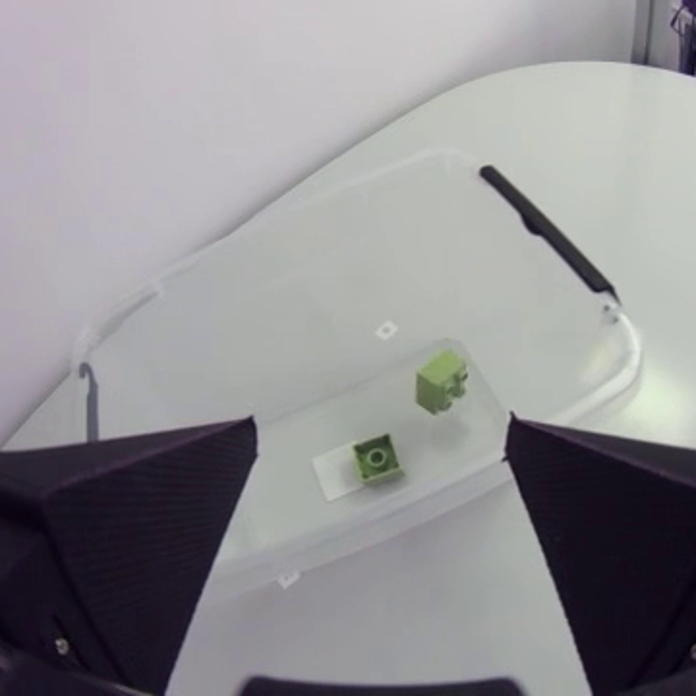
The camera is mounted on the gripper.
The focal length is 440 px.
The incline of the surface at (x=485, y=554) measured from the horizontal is 0 degrees.
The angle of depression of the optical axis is 56 degrees.
